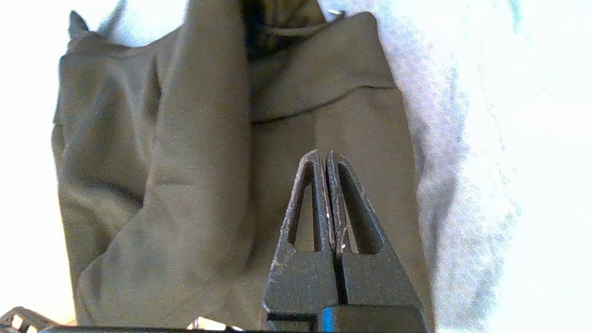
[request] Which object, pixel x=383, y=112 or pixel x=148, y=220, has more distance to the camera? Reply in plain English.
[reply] Looks like pixel x=148, y=220.
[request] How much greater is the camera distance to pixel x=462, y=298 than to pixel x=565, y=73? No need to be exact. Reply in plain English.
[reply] Something like 3 centimetres.
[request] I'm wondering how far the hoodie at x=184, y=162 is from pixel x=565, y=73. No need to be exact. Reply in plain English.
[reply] approx 25 centimetres
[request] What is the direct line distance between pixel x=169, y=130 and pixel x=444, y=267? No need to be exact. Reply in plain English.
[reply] I get 22 centimetres.
